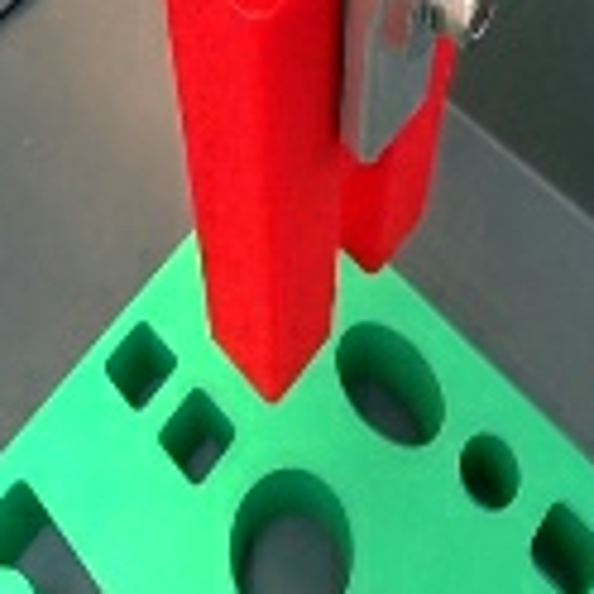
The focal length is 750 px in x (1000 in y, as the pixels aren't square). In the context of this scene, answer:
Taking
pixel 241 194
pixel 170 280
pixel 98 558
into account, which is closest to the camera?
pixel 241 194

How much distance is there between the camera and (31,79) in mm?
482

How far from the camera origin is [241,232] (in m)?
0.149

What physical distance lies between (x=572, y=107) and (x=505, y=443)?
6.22 inches

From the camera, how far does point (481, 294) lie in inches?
16.78

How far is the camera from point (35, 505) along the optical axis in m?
0.359

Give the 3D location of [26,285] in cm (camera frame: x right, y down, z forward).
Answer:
(-15.6, -0.5, 42.8)

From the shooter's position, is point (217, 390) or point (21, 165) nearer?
point (217, 390)

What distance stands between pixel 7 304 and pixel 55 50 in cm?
14.5

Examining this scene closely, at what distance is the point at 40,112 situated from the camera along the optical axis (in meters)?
0.473

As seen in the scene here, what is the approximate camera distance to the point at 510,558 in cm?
32.5

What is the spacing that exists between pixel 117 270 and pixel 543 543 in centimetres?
25.0

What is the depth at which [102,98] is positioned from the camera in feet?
1.566

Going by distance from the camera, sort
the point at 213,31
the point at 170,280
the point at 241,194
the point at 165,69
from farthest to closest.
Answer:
the point at 165,69
the point at 170,280
the point at 241,194
the point at 213,31

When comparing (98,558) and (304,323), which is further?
(98,558)

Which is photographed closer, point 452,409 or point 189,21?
point 189,21

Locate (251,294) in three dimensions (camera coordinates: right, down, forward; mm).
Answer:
(-10, -1, 162)

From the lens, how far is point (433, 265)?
43.3 centimetres

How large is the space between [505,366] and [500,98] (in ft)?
0.406

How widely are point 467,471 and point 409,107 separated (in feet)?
0.822

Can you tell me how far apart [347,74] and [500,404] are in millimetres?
248

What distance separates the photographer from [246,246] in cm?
15.1

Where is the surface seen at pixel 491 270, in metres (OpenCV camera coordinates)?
(0.111, -0.012, 0.432)
